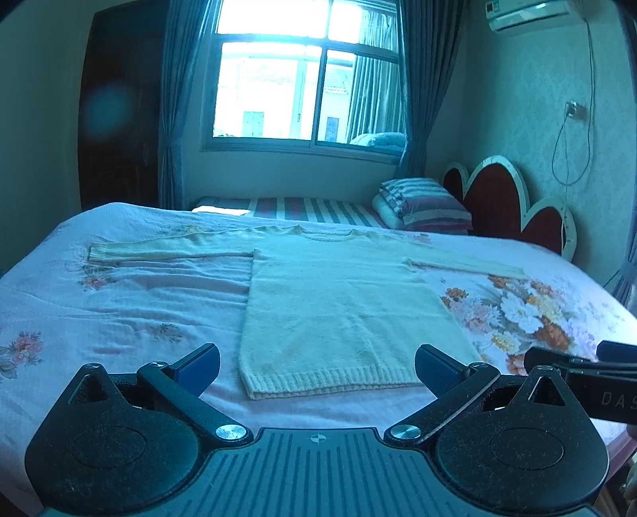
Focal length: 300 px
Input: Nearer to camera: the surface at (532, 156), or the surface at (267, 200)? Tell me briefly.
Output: That's the surface at (532, 156).
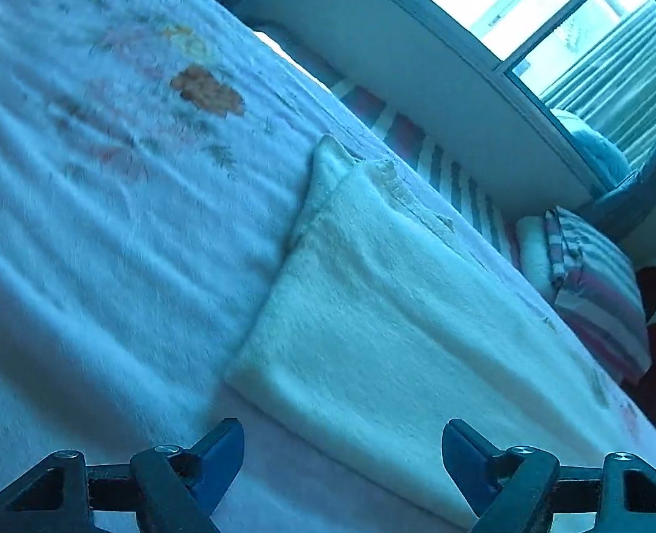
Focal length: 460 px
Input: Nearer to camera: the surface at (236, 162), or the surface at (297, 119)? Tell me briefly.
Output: That's the surface at (236, 162).
